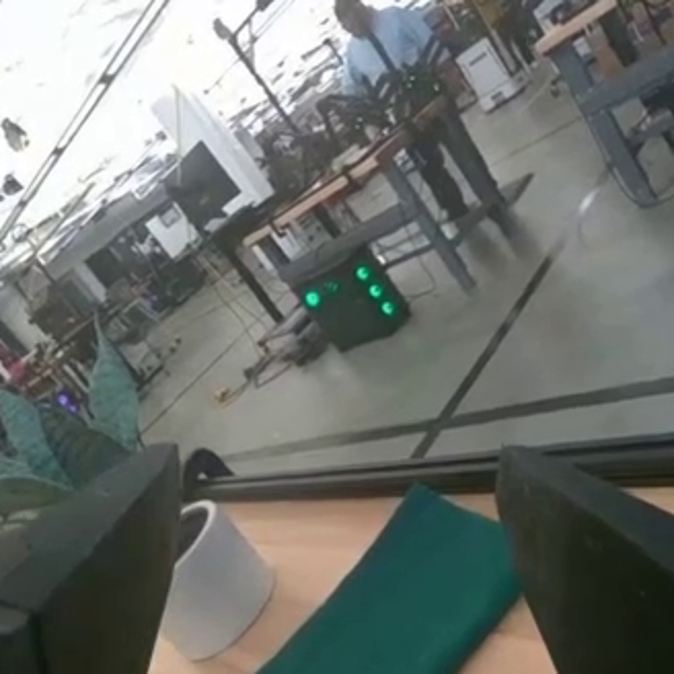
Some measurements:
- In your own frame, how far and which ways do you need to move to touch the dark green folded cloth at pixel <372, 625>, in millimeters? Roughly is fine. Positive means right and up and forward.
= (38, -213, 203)
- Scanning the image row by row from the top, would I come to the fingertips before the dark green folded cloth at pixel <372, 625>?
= yes
